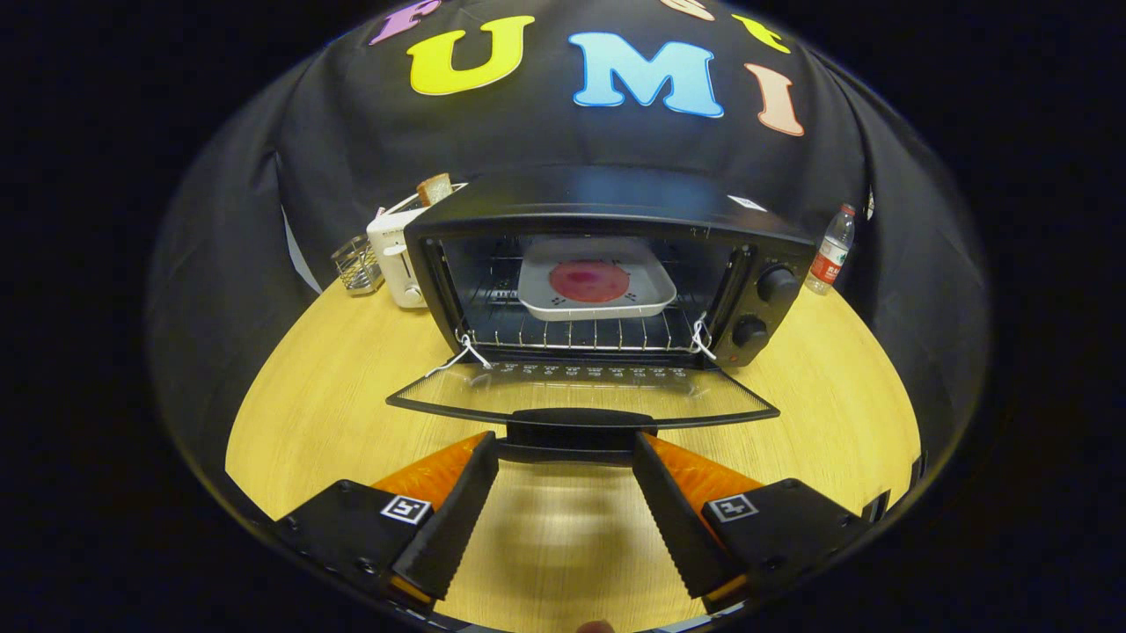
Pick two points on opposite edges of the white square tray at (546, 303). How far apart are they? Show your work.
Physical span ≈ 16.4 cm
Opposite edges: (518, 277), (672, 280)
Span in pixels = √((672 − 518)² + (280 − 277)²) = 154 px
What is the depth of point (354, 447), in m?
0.184
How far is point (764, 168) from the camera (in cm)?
48.8
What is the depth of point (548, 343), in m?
0.240
